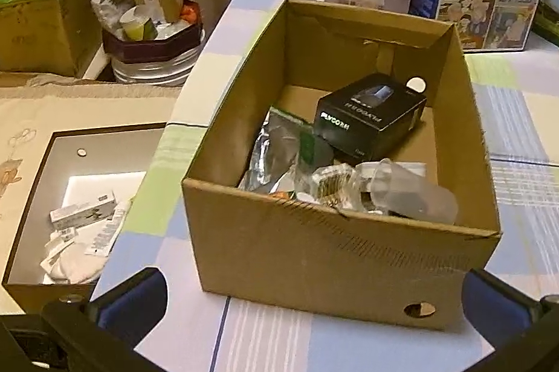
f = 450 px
- If you swept your gaze across the photo from one side edge to the other, which edge, right or left, should you start from to reach the dark tray at x=80, y=209 as late as possible?
- Right
- Sorting detections by x ascending, would the dark tray at x=80, y=209 come after or before an object sitting exactly at the image centre?
- Before
